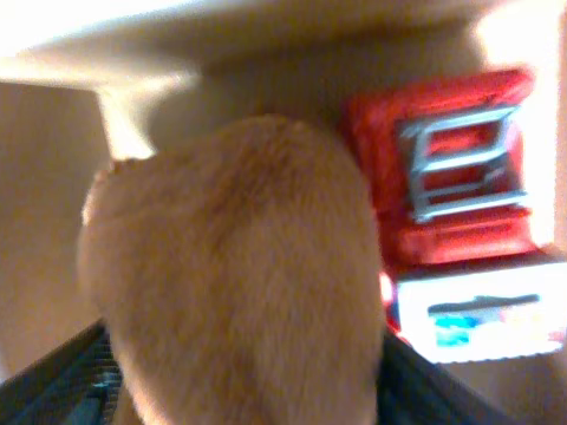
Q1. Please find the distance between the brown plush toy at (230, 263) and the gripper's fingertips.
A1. 3.2 cm

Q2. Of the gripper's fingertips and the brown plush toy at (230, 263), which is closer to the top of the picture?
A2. the brown plush toy at (230, 263)

